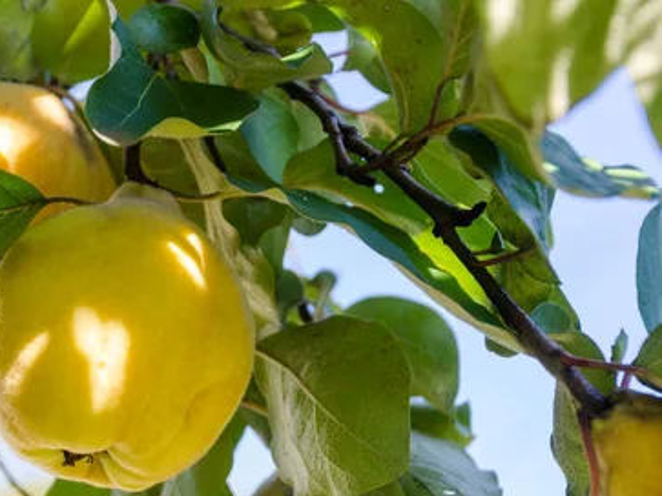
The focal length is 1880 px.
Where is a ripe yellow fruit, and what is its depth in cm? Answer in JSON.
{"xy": [113, 345], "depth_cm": 54.4}
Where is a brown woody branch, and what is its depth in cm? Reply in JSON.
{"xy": [444, 228], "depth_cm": 56.9}
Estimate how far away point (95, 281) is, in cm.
54.9
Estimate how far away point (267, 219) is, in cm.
66.6
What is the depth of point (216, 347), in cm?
55.5
